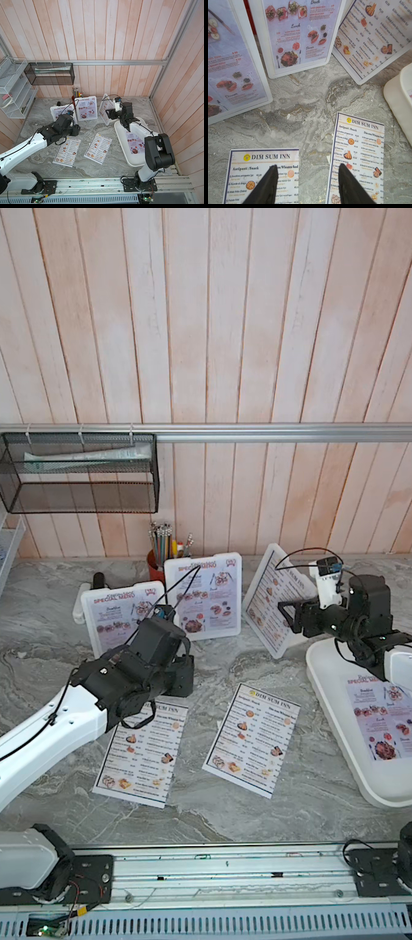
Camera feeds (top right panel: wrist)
I'd like to know the vertical offset, gripper frame, from my fingers' line to the DIM SUM INN menu seen at (373, 39). I need it in inches. Tell me briefly.
3.7 in up relative to the gripper axis.
How far must you still advance to be level with the DIM SUM INN menu seen at (373, 39)? I need it in inches. Tell me briefly.
The DIM SUM INN menu seen at (373, 39): 8.5 in.
The DIM SUM INN menu seen at (373, 39) sideways from the fingers: how far? I need it in inches. Tell me briefly.
5.6 in to the right, approximately.
